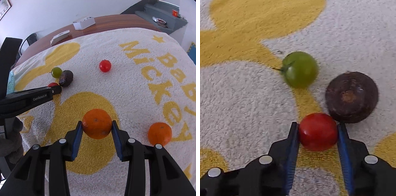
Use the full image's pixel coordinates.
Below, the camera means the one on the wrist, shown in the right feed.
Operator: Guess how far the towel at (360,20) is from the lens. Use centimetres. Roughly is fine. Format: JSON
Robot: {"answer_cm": 18}
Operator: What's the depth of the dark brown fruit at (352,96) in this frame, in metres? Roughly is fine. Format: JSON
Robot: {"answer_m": 0.12}
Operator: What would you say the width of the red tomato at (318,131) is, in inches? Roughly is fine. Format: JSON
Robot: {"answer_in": 1}
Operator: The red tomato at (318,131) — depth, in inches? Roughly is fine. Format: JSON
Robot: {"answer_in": 4}
